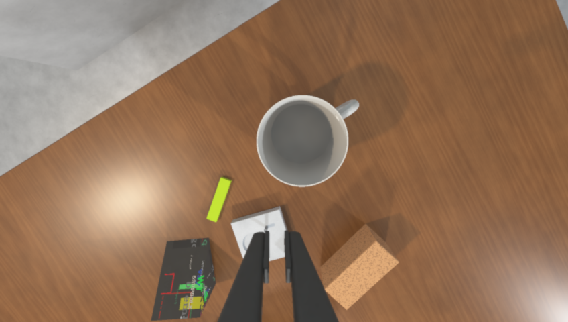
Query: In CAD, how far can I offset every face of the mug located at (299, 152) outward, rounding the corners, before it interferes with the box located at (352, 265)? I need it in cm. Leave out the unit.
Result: 10.8
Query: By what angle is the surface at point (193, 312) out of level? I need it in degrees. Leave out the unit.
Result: 45
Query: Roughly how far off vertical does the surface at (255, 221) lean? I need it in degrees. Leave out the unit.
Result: 89
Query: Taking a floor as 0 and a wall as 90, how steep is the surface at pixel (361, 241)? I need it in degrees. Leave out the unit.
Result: 90
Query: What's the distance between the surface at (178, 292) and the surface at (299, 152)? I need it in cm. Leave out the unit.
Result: 23.3
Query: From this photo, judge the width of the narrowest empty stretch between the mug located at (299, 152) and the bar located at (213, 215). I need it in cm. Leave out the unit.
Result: 7.1
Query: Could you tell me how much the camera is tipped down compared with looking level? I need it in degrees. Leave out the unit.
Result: 80
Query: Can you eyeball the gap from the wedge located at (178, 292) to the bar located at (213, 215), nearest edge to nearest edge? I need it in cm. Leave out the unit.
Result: 2.8
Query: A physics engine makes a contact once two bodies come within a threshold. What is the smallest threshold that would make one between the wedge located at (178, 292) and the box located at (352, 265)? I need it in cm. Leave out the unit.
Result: 15.0
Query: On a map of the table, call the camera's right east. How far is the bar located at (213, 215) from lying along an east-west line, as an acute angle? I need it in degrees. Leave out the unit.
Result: 69
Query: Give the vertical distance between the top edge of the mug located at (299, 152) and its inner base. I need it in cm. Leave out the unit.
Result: 10.4
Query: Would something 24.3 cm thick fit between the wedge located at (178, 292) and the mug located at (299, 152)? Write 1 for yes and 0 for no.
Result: 0
